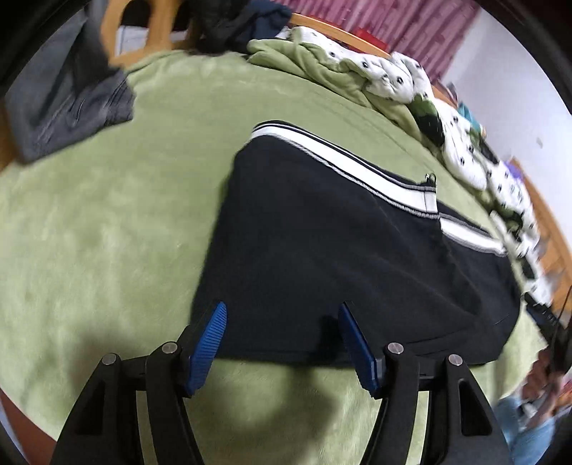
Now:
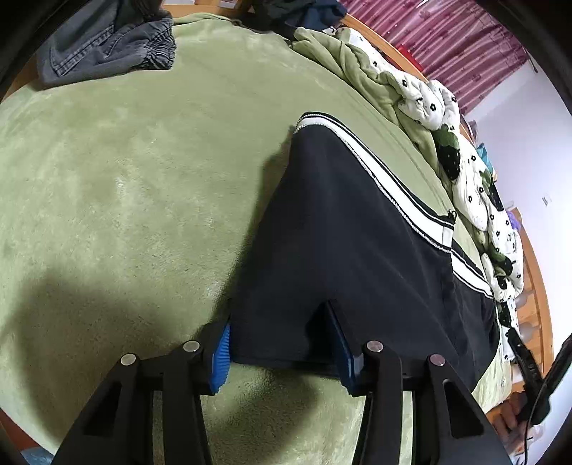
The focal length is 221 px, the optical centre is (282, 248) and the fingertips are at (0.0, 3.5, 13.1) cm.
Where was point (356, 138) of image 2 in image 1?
[308, 134]
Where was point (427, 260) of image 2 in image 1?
[411, 231]
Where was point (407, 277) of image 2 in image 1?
[386, 253]
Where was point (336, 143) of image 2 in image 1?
[281, 146]
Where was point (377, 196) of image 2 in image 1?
[340, 183]
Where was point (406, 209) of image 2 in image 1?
[377, 186]
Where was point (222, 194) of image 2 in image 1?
[187, 221]
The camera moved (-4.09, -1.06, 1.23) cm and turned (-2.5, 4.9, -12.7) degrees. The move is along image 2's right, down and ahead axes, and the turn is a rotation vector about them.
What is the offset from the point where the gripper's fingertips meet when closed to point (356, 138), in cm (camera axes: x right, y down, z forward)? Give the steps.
Match in image 1: (308, 134)
Lens distortion: too large to triangulate
Estimated depth ~ 21.2 cm
Right of the camera ~ 8.2 cm
Down from the camera ~ -12.1 cm
Offset = (right, down, depth) - fingertips = (8.2, -12.1, 21.2) - (0.0, 3.5, 13.1) = (8.2, -15.6, 8.1) cm
Between the fingers? no
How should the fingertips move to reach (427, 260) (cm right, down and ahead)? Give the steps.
Match in image 1: (411, 231)
Lens distortion: too large to triangulate
Estimated depth ~ 22.9 cm
Right of the camera ~ 17.9 cm
Down from the camera ~ 1.4 cm
Offset = (right, down, depth) - fingertips = (17.9, 1.4, 22.9) - (0.0, 3.5, 13.1) = (17.9, -2.1, 9.8) cm
Between the fingers? no
